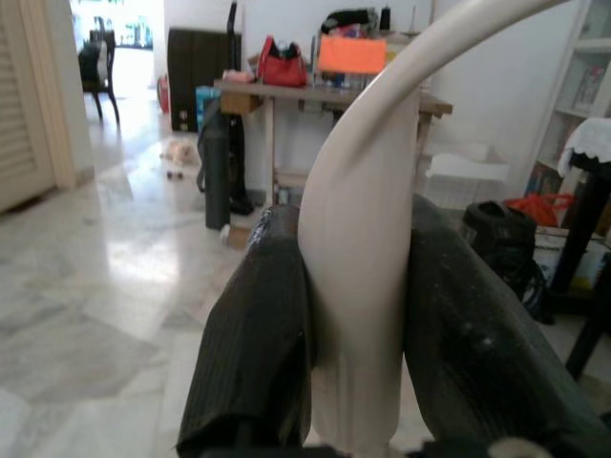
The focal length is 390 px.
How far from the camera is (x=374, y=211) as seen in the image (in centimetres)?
6.3

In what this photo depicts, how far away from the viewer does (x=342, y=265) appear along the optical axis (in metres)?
0.066

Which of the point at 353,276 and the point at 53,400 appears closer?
the point at 353,276

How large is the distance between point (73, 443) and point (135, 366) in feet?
0.714

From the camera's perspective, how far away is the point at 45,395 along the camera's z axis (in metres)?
0.941

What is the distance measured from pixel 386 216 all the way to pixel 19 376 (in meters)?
1.246

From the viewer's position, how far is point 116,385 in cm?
98.2

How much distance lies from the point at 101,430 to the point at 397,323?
3.433 feet

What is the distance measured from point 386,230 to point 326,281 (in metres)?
0.014

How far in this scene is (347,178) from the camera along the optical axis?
62mm

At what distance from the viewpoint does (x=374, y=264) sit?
6.4 centimetres

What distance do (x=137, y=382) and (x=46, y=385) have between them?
21.8 cm

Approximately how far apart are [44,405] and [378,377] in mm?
1135

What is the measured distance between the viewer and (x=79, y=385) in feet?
3.189

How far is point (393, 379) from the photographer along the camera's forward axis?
0.270 feet

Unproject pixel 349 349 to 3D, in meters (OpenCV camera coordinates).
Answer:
(0.008, 0.024, 0.073)

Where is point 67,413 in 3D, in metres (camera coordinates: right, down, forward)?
(-0.564, 0.455, 0.905)

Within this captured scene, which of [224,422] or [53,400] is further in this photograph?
[53,400]

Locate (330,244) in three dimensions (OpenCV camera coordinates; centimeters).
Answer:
(0.4, 0.4, 6.6)

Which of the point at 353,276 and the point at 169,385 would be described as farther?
the point at 169,385

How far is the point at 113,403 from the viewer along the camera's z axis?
935 mm
